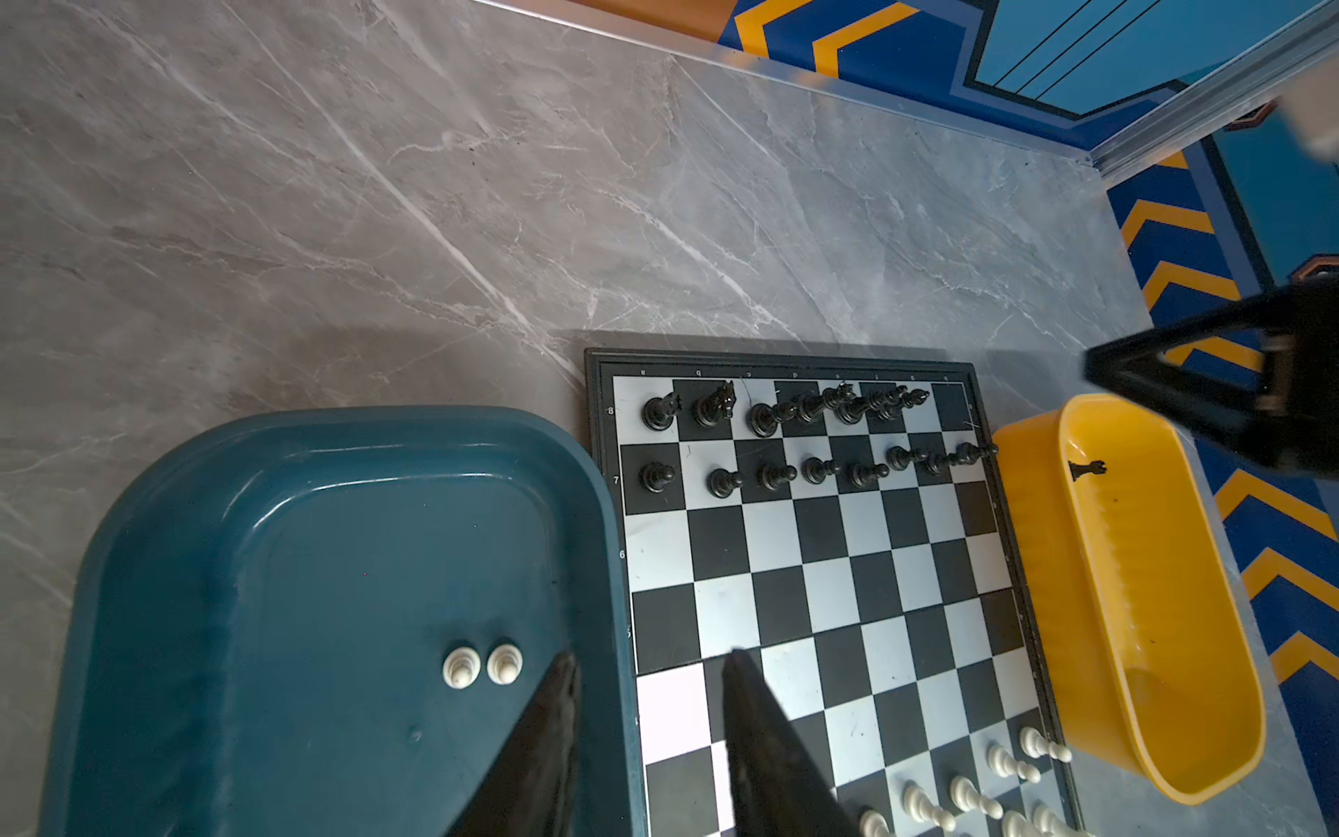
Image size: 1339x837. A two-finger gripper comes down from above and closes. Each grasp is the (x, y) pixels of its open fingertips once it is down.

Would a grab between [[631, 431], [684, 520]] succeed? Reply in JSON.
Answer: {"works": true}

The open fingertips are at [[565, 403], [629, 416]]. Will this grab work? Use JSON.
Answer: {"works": false, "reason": "misses"}

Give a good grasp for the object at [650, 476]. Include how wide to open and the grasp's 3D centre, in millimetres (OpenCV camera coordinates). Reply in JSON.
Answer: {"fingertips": [[630, 475], [680, 474]], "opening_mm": 29, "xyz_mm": [1, 32, 252]}

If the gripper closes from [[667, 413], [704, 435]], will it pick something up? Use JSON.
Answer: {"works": false, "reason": "finger_hits_object"}

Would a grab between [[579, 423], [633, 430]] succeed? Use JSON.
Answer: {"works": false, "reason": "misses"}

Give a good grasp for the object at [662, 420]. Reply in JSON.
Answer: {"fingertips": [[644, 383], [678, 439]]}

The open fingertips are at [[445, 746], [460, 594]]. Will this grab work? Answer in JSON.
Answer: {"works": true}

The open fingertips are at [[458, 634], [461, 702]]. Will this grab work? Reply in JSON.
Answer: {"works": true}

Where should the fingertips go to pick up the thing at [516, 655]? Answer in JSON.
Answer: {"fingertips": [[465, 744], [483, 596]]}

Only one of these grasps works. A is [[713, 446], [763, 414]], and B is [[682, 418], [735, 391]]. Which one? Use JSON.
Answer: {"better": "B", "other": "slips"}

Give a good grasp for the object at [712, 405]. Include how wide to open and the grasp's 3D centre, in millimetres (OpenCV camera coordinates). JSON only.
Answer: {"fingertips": [[700, 368], [713, 450]], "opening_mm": 46, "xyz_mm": [31, -1, 270]}

